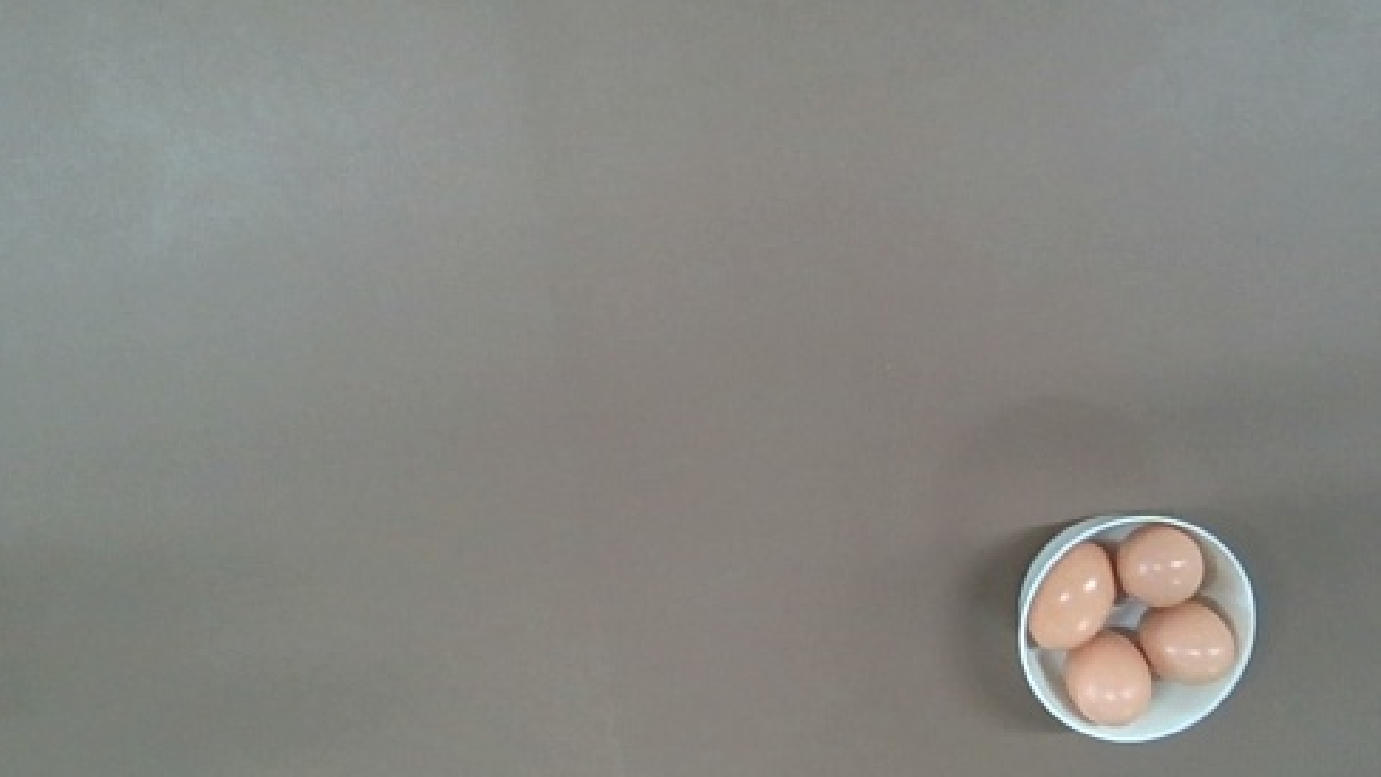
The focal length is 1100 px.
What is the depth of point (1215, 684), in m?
0.550
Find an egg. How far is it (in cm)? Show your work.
Location: (1073, 602)
Edges: (1033, 642), (1109, 566)
Apparent size = sqrt((1109 - 1033)^2 + (642 - 566)^2) = 107 px
True size ≈ 5.4 cm
Depth = focal length * true size / apparent size = 1100 * 5.4 / 107 = 55.5 cm
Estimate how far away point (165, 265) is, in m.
0.541
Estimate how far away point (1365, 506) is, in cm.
58.0
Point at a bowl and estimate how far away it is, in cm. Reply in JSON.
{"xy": [1181, 707], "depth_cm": 55.6}
